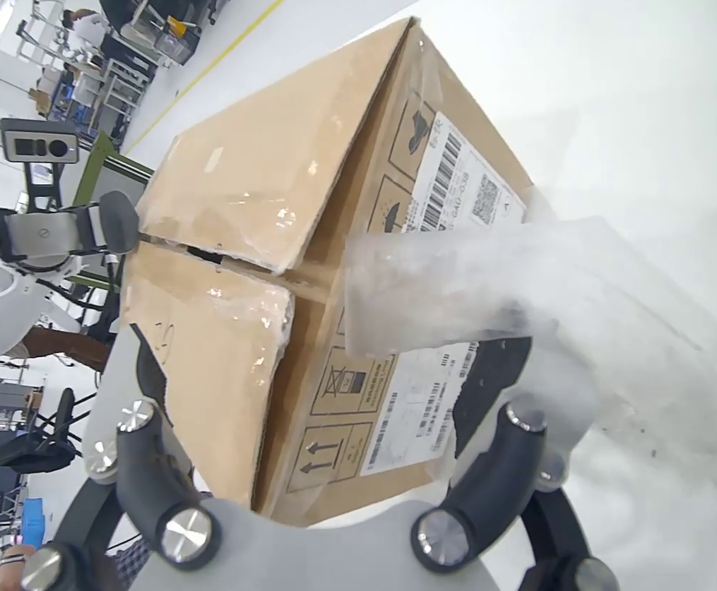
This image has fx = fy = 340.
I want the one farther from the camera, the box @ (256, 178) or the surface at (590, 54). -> The surface at (590, 54) is more distant.
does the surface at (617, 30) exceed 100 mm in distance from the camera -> yep
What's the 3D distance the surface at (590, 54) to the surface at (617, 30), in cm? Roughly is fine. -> 2 cm
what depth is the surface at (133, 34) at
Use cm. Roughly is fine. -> Depth: 350 cm.
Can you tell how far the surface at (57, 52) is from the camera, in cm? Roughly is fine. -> I'd say 384 cm.
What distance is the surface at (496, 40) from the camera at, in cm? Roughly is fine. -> 30 cm.
